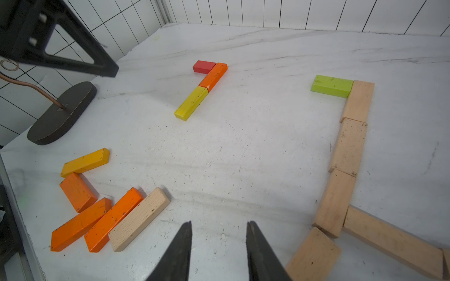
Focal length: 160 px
1. tcp to the yellow block near column 96, row 159 along the approach axis, how far
Give it in inches.
about 7.8 in
2. how to center the jaws on the orange block near column 97, row 238? left or right, up or down, how much
Give it in inches.
6.9 in to the left, 5.2 in down
3. How far must I translate sideways so my jaws align with the plain beech-coloured rectangular wooden block near column 363, row 225 (inches)?
6.1 in to the right
4. move needed by the fingertips to reach the green block near column 327, row 85, gripper frame
Give it in inches.
7.7 in to the right, 1.7 in up, 9.4 in forward
